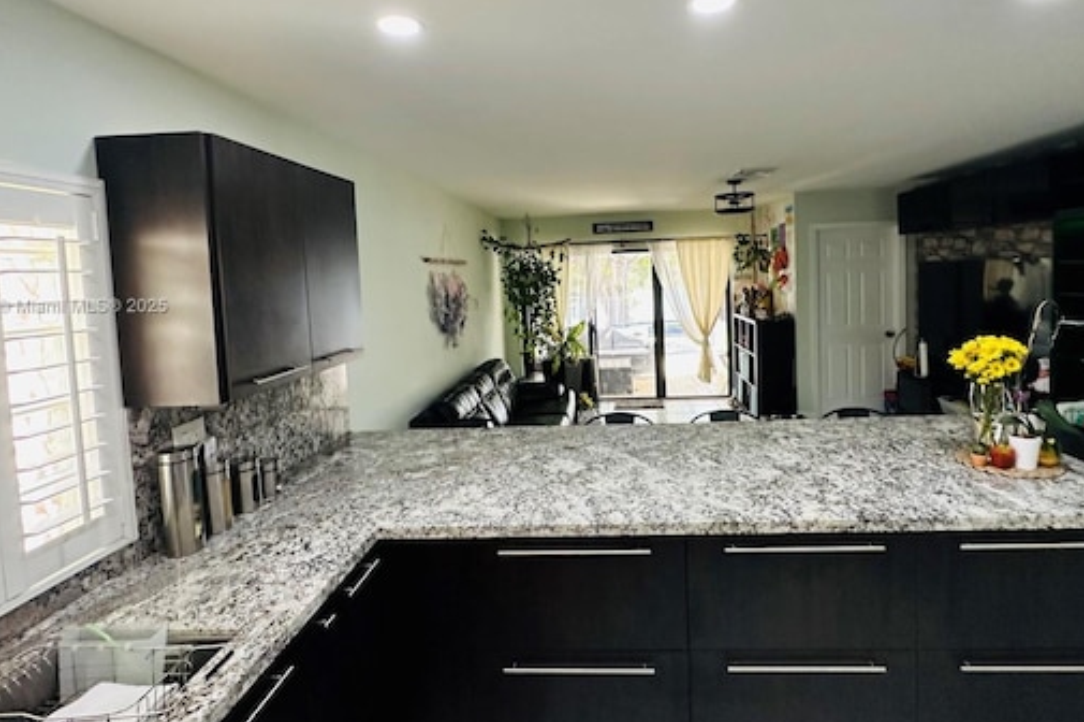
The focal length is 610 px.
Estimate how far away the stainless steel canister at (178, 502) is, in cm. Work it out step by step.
Edge pixels: (177, 446), (185, 557)
Real span ≈ 32.2 cm
Span in pixels = √((185 − 177)² + (557 − 446)²) = 111 px
Distance from the camera = focal length × real span ÷ span in pixels = 610 × 32.2 ÷ 111 = 177.0 cm
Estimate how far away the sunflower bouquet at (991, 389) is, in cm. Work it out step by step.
Edge pixels: (984, 334), (984, 445)
Real span ≈ 39.7 cm
Span in pixels = 445 − 334 = 111 px
Distance from the camera = focal length × real span ÷ span in pixels = 610 × 39.7 ÷ 111 = 218.2 cm
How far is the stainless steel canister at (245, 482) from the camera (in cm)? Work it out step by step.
Edge pixels: (244, 455), (248, 513)
Real span ≈ 19.4 cm
Span in pixels = √((248 − 244)² + (513 − 455)²) = 58 px
Distance from the camera = focal length × real span ÷ span in pixels = 610 × 19.4 ÷ 58 = 204.0 cm
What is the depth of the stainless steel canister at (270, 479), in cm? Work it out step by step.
Edge pixels: (268, 456), (271, 500)
Real span ≈ 15.6 cm
Span in pixels = √((271 − 268)² + (500 − 456)²) = 44 px
Distance from the camera = focal length × real span ÷ span in pixels = 610 × 15.6 ÷ 44 = 216.3 cm
